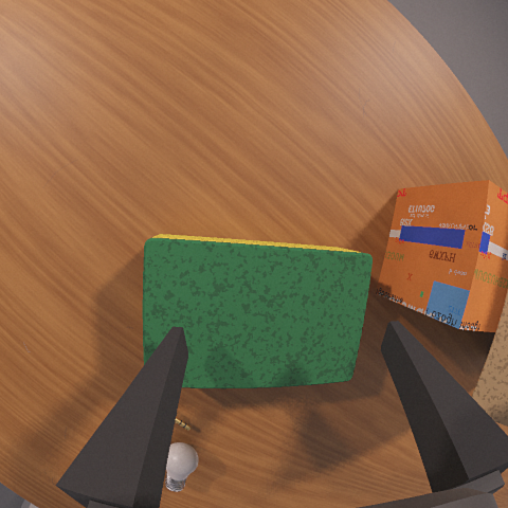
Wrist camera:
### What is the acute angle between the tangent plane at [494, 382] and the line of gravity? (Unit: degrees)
29 degrees

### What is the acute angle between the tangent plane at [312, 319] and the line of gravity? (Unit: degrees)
90 degrees

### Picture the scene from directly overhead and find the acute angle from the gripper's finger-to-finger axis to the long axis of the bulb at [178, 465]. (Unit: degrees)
74 degrees

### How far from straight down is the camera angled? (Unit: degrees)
13 degrees

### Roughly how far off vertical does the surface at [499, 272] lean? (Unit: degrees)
90 degrees

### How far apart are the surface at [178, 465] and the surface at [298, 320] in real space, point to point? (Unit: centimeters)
11.9 centimetres

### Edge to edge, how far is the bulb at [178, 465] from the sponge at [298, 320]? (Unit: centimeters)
6.1 centimetres

